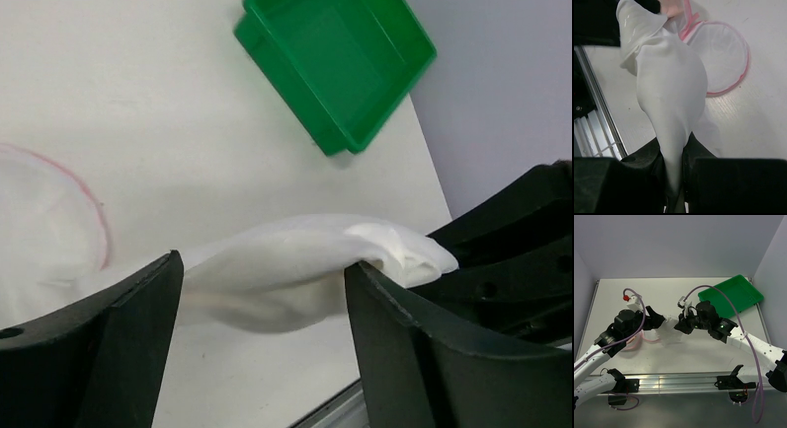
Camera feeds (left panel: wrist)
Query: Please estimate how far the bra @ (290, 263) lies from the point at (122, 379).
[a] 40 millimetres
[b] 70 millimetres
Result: b
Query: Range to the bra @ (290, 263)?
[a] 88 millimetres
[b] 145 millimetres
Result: b
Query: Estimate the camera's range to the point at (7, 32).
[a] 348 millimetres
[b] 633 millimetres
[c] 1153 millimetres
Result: a
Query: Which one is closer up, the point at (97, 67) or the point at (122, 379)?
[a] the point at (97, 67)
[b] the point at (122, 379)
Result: b
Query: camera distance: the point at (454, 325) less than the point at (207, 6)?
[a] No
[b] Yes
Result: b
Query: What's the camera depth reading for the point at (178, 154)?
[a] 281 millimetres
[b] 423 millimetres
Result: b
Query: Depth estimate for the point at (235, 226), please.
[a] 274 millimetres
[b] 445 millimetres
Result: b
